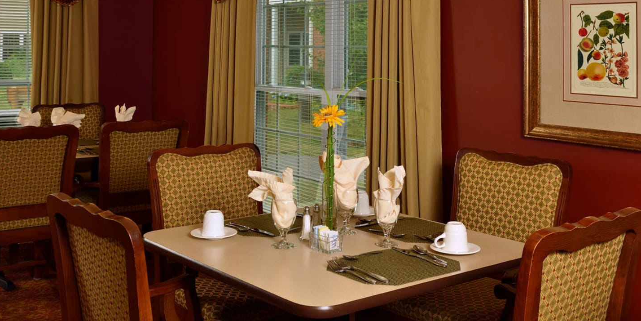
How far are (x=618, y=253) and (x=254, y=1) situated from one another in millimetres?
3351

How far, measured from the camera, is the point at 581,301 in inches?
82.7

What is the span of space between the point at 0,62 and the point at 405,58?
3546 millimetres

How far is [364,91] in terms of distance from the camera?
436cm

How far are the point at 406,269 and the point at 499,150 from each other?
4.47ft

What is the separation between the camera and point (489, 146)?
12.0 feet

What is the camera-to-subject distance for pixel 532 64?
342 cm

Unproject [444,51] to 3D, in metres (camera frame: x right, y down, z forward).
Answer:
(0.60, -0.53, 3.81)

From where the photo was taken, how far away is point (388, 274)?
238 cm

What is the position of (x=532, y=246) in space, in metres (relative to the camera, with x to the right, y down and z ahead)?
(0.50, 0.20, 1.88)

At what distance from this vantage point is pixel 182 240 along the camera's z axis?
278cm

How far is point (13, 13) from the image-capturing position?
5908 mm

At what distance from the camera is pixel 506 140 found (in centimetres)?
359

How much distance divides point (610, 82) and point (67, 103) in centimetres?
422

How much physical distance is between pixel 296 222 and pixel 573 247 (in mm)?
1390

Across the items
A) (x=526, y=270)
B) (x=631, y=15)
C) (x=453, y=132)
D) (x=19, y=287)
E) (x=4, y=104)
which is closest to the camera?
(x=526, y=270)

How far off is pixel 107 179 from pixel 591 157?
2.60 m

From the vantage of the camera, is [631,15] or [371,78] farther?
[371,78]

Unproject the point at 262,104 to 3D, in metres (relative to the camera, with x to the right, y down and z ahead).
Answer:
(-0.39, -0.38, 5.31)

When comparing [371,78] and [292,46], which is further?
[292,46]

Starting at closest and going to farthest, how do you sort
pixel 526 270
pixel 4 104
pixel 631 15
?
pixel 526 270 < pixel 631 15 < pixel 4 104

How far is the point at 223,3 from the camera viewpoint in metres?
5.21

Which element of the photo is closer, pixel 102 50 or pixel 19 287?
pixel 19 287
